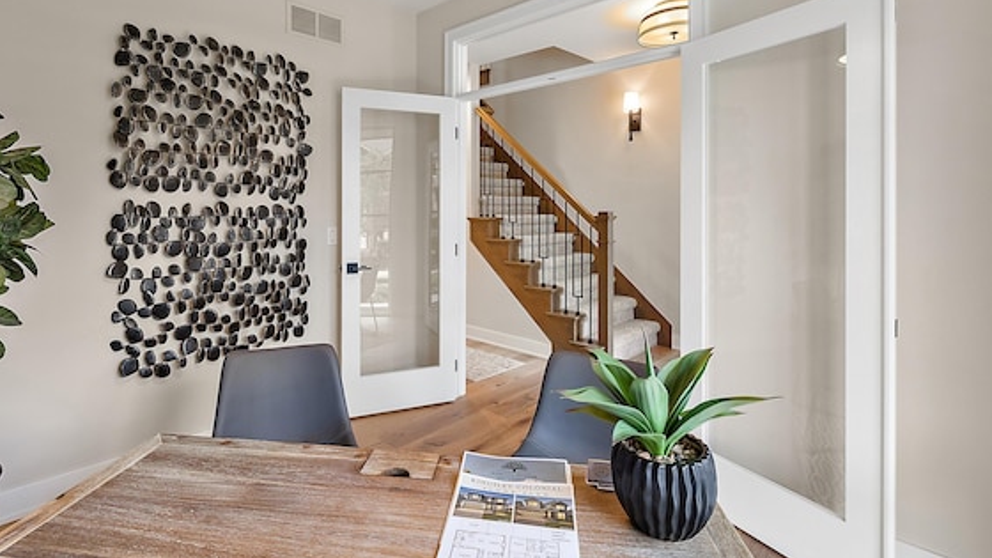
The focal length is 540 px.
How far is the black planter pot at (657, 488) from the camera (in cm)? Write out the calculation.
Edge pixels: (613, 487), (717, 487)
Real size ≈ 19.7 cm
Apparent size = 717 - 613 = 104 px
Distance = focal length × real size / apparent size = 540 × 19.7 / 104 = 102.3 cm
